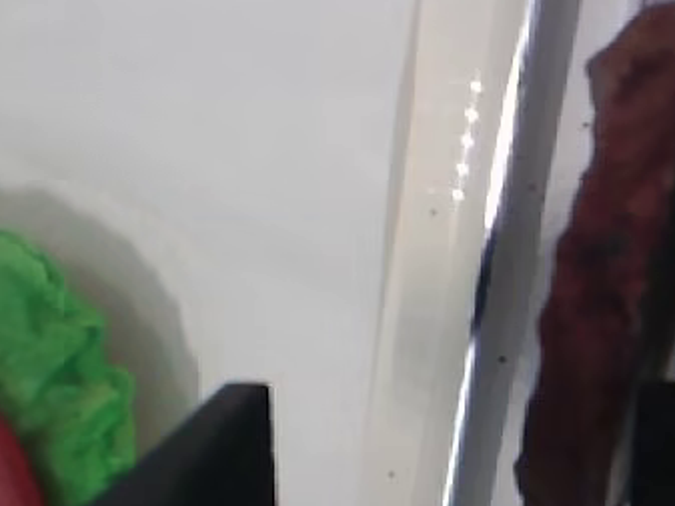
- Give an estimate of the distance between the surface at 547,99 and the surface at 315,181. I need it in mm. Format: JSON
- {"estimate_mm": 54}
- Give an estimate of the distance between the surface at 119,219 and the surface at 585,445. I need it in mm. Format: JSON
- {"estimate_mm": 140}
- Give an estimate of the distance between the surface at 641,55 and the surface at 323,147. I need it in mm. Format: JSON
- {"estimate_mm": 104}
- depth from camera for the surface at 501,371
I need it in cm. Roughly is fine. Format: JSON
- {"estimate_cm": 22}
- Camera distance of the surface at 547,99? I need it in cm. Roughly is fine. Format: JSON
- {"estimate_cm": 21}
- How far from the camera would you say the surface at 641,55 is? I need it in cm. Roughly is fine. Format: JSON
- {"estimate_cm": 12}
